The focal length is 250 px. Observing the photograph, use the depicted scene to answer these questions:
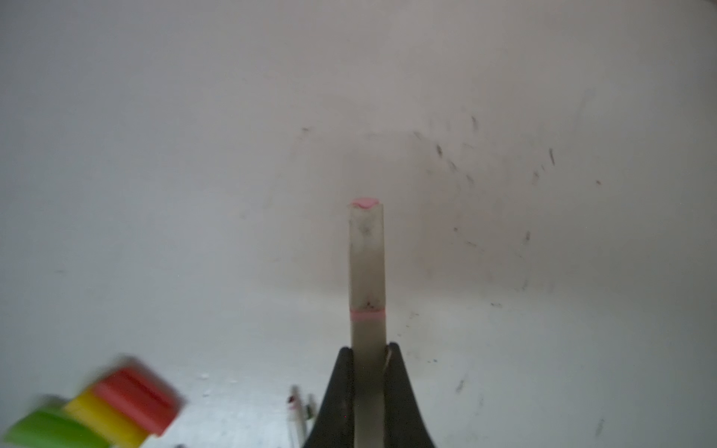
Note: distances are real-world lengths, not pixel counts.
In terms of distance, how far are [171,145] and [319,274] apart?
119mm

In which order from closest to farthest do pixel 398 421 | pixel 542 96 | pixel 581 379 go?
pixel 398 421
pixel 581 379
pixel 542 96

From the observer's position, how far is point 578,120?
0.215m

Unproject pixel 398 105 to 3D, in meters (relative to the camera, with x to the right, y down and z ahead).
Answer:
(0.023, -0.077, 0.186)

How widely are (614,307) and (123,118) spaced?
37.1 cm

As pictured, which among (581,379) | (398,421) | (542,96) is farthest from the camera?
(542,96)

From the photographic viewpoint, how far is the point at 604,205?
21.1 centimetres

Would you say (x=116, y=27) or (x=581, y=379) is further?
(x=581, y=379)

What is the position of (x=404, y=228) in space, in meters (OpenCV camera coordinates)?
(0.027, 0.007, 0.177)

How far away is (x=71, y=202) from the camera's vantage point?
143mm

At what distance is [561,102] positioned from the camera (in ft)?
0.701

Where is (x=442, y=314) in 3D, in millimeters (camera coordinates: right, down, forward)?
(52, 64, 175)

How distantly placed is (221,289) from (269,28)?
0.548 feet

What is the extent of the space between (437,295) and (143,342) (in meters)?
0.180

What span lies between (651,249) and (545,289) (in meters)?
0.113

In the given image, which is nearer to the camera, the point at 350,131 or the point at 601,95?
the point at 350,131

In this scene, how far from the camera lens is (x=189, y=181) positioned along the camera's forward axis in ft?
0.508

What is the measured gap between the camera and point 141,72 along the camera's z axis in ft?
0.514

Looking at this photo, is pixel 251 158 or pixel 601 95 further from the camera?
pixel 601 95

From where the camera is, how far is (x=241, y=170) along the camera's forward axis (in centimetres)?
16.1

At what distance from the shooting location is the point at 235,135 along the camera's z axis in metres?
0.163

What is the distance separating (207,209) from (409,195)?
0.132 meters

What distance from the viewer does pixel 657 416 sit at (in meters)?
0.198
